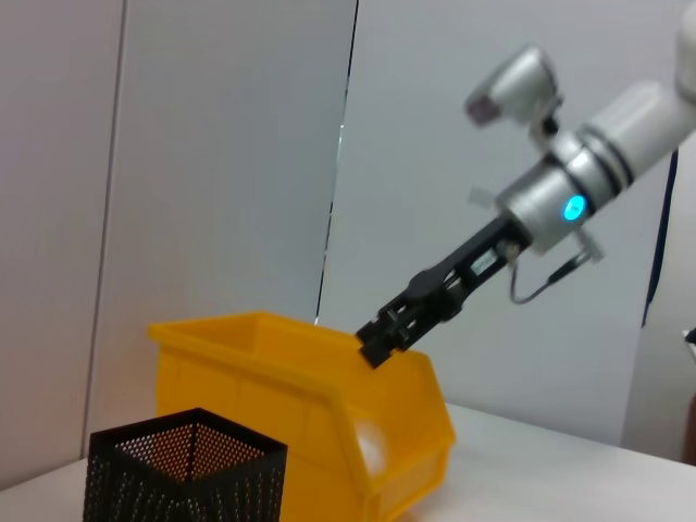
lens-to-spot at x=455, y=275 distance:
52.2 cm
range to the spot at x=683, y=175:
261.1 cm
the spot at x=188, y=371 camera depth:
51.0 cm
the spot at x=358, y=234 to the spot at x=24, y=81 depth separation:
43.9 cm
